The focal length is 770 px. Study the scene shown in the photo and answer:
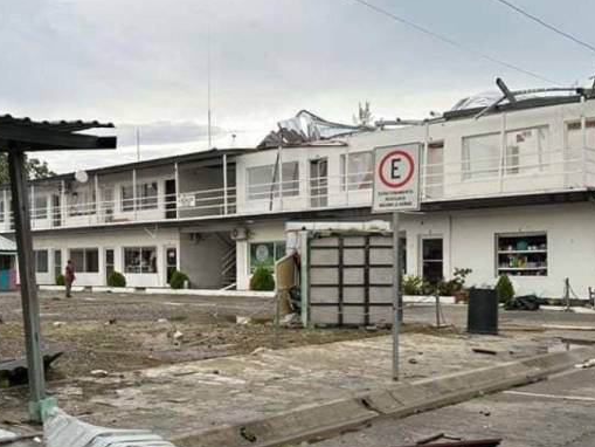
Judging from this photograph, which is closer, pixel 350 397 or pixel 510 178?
pixel 350 397

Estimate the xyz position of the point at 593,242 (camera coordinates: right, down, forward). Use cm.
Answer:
(946, 65, 2586)

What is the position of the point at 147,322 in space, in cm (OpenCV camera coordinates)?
(-382, 252, 1945)

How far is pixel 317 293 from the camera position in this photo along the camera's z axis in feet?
56.7

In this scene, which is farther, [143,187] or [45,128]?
[143,187]

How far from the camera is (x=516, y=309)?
2527 centimetres

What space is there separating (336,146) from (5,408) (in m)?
25.9

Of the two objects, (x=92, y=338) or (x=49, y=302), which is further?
(x=49, y=302)

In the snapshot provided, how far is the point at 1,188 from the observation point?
48.4 meters

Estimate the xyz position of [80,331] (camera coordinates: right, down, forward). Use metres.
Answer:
(-4.83, 2.40, 16.78)

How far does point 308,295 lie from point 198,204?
22.2 m

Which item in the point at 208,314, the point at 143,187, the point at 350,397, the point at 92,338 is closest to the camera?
the point at 350,397

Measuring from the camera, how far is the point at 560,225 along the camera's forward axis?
87.6 feet

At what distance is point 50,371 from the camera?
1047 cm

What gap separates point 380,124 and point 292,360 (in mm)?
23993

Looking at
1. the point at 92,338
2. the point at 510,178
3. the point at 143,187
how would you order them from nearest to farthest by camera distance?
the point at 92,338, the point at 510,178, the point at 143,187

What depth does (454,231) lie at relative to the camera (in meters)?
29.0

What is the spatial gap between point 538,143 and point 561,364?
15.5 m

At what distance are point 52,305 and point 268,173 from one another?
507 inches

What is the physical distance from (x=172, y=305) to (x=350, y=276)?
10.5 meters

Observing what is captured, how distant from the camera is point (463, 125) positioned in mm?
29058

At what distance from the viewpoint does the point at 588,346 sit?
596 inches

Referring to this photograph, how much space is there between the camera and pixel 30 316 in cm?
749
